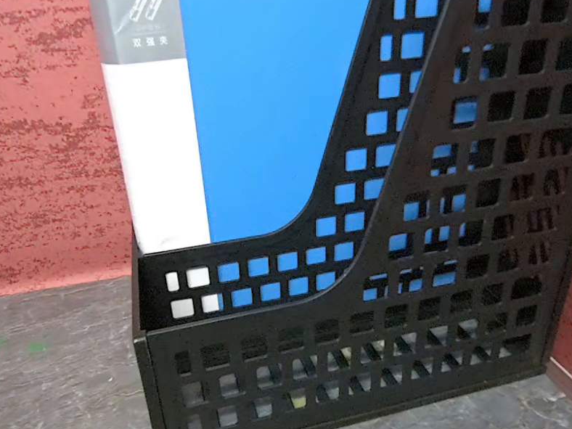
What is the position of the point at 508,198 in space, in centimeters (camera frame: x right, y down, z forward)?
(12.1, -0.7, 27.0)

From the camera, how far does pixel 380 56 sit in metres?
0.288

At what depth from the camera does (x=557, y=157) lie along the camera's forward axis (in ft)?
0.883

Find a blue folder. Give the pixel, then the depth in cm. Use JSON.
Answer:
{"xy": [269, 30], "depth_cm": 28.6}

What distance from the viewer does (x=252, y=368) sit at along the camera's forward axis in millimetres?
255

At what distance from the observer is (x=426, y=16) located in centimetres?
30.4

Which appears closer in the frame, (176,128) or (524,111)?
(524,111)

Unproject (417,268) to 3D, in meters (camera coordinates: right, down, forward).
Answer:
(0.075, 0.030, 0.277)

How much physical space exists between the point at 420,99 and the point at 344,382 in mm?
150

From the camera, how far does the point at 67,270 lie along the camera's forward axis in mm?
480

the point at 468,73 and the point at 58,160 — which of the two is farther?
the point at 58,160

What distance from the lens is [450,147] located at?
25.9 cm

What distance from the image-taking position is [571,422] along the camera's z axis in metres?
0.285

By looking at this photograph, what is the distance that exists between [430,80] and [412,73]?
7.8cm

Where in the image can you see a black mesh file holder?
(342,382)

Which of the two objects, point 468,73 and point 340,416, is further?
point 340,416

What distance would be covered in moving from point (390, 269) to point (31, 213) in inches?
13.79

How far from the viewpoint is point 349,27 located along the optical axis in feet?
0.984

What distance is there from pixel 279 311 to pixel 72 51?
298mm
